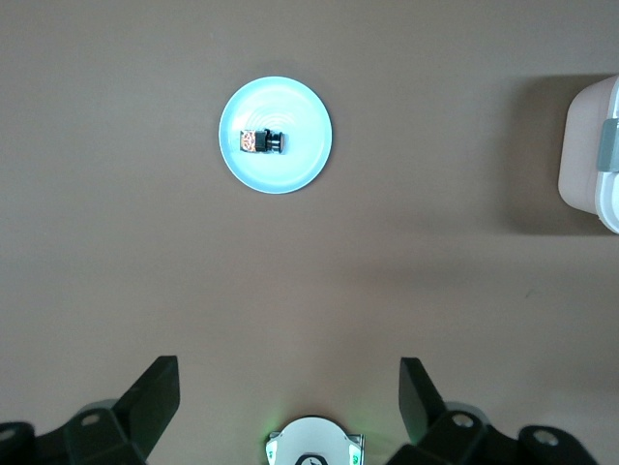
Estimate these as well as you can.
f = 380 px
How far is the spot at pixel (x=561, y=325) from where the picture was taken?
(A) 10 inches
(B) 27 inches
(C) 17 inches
B
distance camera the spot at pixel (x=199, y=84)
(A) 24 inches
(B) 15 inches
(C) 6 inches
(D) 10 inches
A
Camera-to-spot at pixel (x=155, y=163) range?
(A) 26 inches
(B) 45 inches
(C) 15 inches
A
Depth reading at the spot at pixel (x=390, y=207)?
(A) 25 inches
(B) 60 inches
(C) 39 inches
A
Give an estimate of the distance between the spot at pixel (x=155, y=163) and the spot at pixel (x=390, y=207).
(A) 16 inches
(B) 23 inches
A
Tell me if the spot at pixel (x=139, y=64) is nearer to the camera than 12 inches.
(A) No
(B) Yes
A
